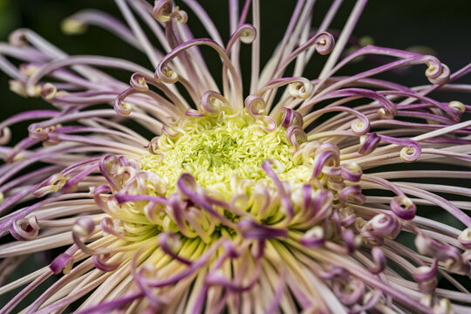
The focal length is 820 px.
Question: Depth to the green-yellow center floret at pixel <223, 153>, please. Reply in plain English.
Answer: Maybe 18.6 cm.

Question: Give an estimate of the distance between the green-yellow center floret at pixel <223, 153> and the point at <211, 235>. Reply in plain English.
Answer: Straight line: 2.2 cm.

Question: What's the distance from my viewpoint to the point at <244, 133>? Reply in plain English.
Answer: 19.0 cm, roughly.

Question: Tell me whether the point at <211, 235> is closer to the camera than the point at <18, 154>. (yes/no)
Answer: yes

